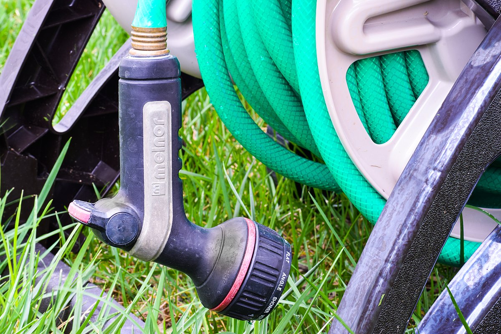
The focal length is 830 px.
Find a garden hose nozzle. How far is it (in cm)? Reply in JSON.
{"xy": [158, 206], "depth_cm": 56.4}
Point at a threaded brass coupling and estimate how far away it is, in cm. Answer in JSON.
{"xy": [148, 41], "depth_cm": 54.3}
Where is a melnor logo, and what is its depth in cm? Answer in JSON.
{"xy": [158, 155], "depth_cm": 55.3}
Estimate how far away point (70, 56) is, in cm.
82.0
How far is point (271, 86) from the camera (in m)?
0.657
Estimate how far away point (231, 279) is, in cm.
57.5
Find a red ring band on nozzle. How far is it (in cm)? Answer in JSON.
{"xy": [242, 266], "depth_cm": 57.4}
